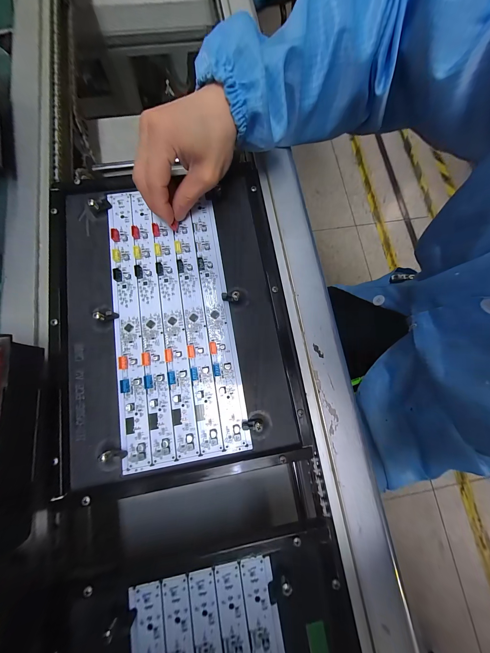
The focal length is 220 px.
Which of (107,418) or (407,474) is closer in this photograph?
(107,418)

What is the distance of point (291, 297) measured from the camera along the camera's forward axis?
23.8 centimetres

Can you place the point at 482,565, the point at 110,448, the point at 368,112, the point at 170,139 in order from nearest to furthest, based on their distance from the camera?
the point at 170,139 < the point at 110,448 < the point at 368,112 < the point at 482,565

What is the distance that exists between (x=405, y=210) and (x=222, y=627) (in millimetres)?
1505

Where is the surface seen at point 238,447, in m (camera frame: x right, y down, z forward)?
(-0.006, 0.116, 0.211)

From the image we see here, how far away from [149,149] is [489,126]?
1.022 ft

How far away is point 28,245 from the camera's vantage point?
26.5 centimetres

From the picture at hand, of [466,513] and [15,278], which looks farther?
[466,513]

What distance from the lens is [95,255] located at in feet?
0.800

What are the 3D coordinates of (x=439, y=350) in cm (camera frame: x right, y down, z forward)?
(21.6, 2.6, 24.6)

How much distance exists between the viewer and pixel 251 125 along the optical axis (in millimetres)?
207

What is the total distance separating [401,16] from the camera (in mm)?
198

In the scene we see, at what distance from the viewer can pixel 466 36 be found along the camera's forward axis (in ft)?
0.580

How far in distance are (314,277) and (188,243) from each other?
147 mm

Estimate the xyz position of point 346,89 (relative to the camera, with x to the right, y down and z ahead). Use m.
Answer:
(0.108, -0.251, 0.234)

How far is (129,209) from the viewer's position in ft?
0.846

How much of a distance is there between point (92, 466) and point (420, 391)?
0.433 meters

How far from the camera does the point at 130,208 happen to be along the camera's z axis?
0.848 ft

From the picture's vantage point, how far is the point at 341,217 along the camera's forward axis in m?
1.108

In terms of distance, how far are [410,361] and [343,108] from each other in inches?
13.69

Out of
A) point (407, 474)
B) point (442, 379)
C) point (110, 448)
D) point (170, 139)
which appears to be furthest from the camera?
point (407, 474)

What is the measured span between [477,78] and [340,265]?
91.1 centimetres

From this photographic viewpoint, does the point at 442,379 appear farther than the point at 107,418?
Yes
